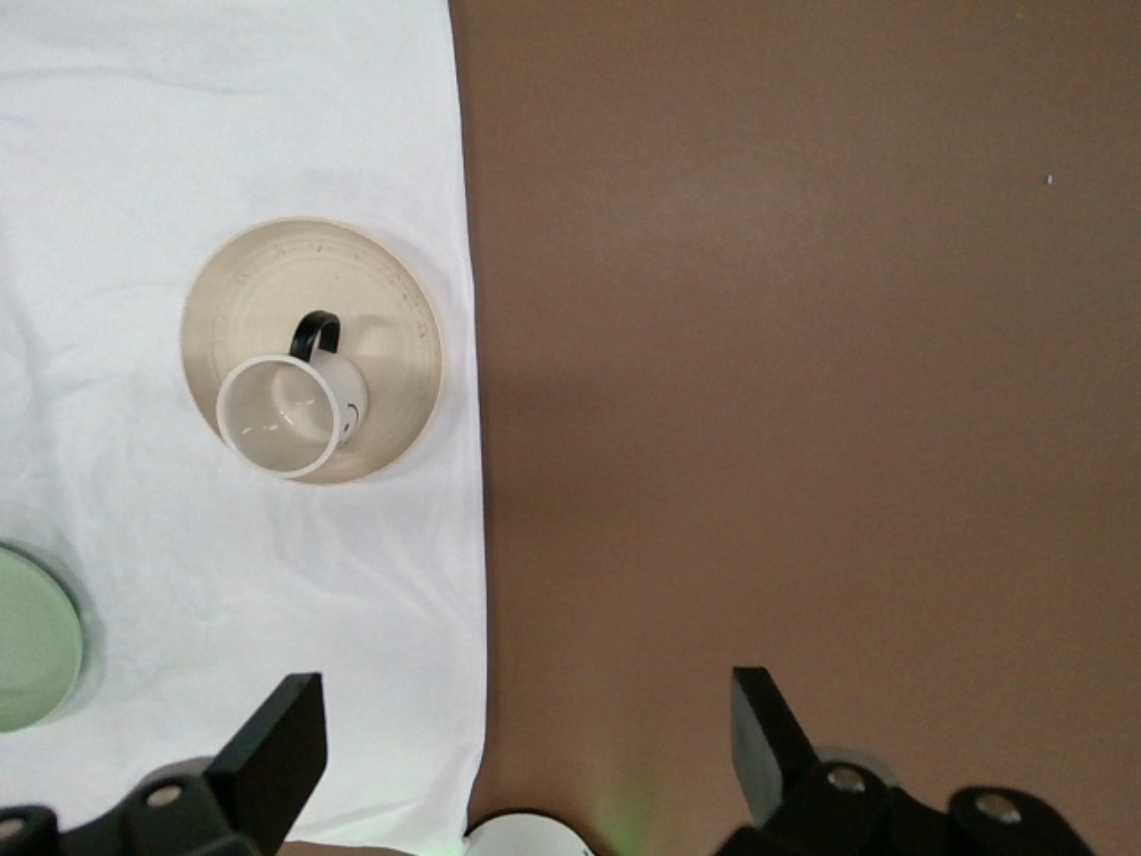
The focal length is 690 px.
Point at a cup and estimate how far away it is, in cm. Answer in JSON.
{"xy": [291, 405], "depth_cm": 61.3}
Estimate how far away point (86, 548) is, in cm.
64.9
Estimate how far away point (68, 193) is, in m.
0.587
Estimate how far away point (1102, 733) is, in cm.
65.7
